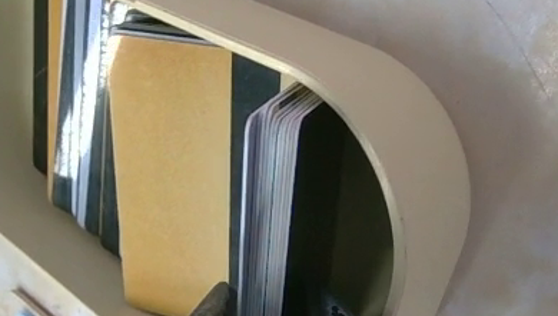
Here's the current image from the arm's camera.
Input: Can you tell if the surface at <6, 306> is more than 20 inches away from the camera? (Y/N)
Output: N.
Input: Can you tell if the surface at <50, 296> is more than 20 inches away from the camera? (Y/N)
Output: N.
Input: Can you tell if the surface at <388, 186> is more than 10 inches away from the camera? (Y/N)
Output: N.
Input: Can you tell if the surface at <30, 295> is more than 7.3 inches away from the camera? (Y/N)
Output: Y.
